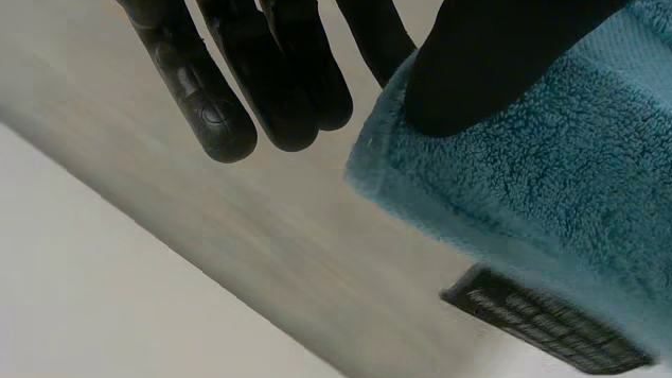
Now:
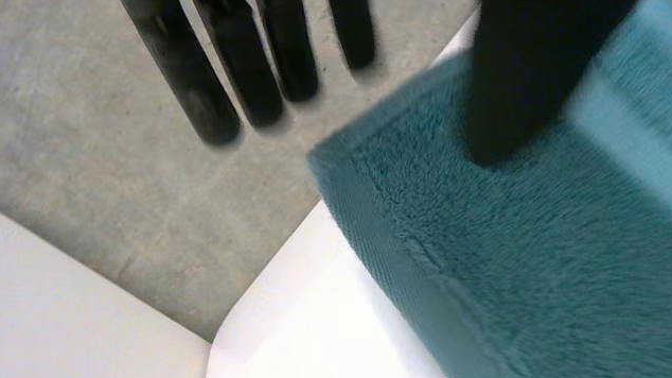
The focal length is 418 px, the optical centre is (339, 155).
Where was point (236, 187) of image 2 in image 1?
[400, 257]
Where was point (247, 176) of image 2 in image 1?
[409, 248]
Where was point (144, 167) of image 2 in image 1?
[327, 239]
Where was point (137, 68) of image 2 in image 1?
[326, 160]
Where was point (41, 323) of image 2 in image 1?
[272, 369]
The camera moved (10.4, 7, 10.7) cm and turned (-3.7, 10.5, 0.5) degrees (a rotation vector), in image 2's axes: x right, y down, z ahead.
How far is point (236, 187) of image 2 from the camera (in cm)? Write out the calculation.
Same point in image 1: (400, 257)
Lens distortion: small
Without the rotation = (400, 257) rotated by (3.7, -10.5, -0.5) degrees = (323, 228)
Parallax in x = 323 - 236 = 87 px
Pixels from centre = 323 - 339 = -16 px
Depth = (focal length × move right - pixels from centre × move ahead) / parallax = (418 × 10.4 - (-16) × 10.7) / 87 = (4347.2 - (-171.2)) / 87 = 4518.4 / 87 = 51.9 cm
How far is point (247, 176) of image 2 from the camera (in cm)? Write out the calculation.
Same point in image 1: (409, 248)
Lens distortion: small
Without the rotation = (409, 248) rotated by (3.7, -10.5, -0.5) degrees = (332, 219)
Parallax in x = 332 - 247 = 85 px
Pixels from centre = 332 - 339 = -7 px
Depth = (focal length × move right - pixels from centre × move ahead) / parallax = (418 × 10.4 - (-7) × 10.7) / 85 = (4347.2 - (-74.9)) / 85 = 4422.1 / 85 = 52.0 cm
